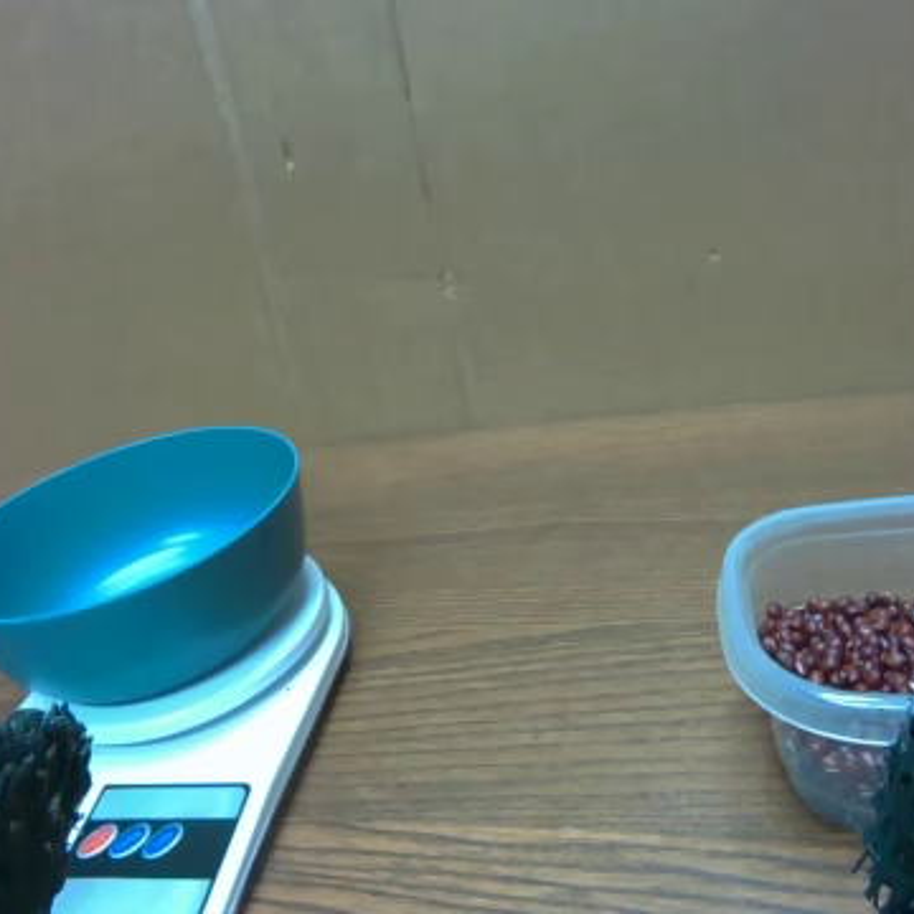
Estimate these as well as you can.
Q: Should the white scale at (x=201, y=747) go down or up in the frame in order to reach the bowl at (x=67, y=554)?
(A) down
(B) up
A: B
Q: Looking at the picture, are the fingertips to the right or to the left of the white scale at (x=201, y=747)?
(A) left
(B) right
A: B
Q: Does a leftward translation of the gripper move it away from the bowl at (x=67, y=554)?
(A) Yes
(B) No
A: B
